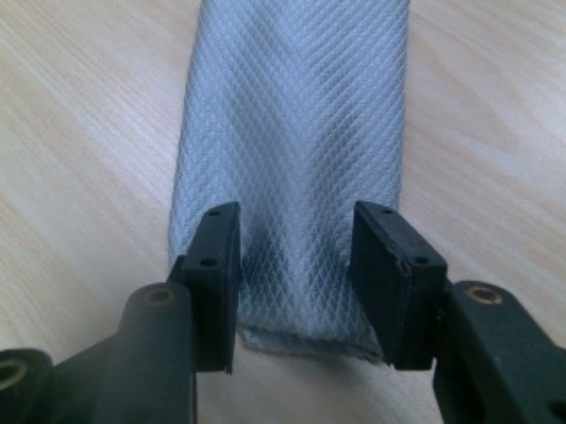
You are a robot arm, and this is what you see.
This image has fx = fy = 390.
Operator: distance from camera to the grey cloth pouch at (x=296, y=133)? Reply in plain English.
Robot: The distance between the lens and the grey cloth pouch at (x=296, y=133) is 11.0 cm.
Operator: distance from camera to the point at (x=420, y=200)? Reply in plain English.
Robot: The distance between the lens and the point at (x=420, y=200) is 12.8 cm.
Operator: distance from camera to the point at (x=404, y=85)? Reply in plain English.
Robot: The distance between the lens and the point at (x=404, y=85) is 13.7 cm.
